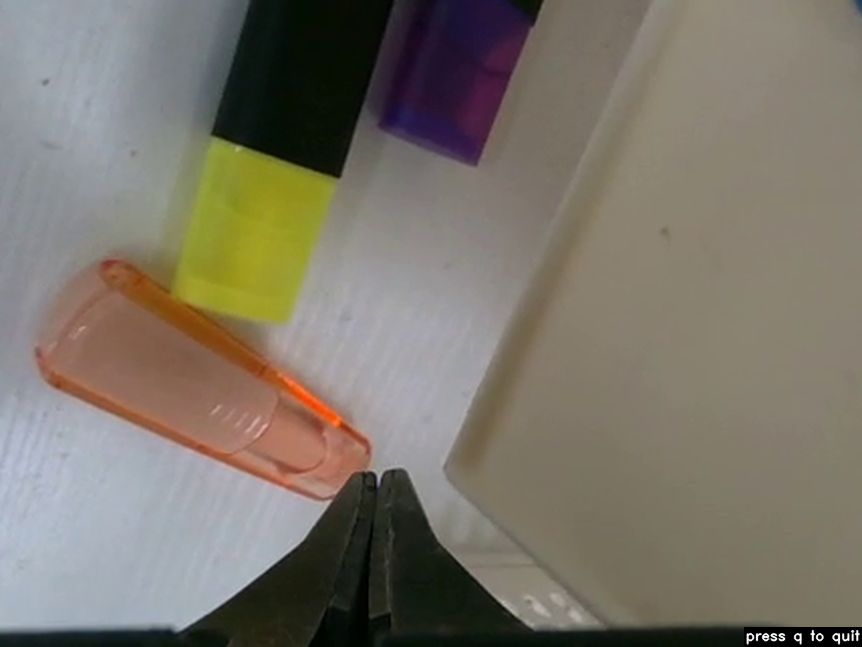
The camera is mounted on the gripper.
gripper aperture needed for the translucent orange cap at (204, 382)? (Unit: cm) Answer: 2.5 centimetres
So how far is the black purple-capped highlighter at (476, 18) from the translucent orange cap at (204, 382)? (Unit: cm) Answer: 9.1 centimetres
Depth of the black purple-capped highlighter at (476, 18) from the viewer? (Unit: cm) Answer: 15.7 centimetres
